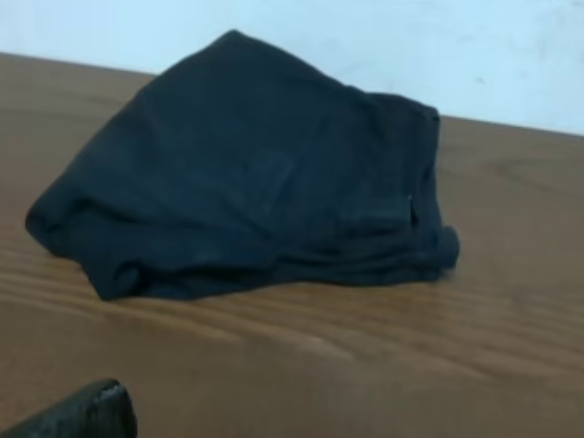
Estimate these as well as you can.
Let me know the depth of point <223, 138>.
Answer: 17.7 inches
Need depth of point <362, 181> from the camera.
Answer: 16.6 inches
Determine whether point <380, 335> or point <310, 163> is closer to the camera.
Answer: Point <380, 335>
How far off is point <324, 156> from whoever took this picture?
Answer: 17.6 inches
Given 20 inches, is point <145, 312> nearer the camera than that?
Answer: Yes
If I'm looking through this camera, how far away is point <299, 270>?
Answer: 14.5 inches
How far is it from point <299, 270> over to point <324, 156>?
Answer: 4.5 inches
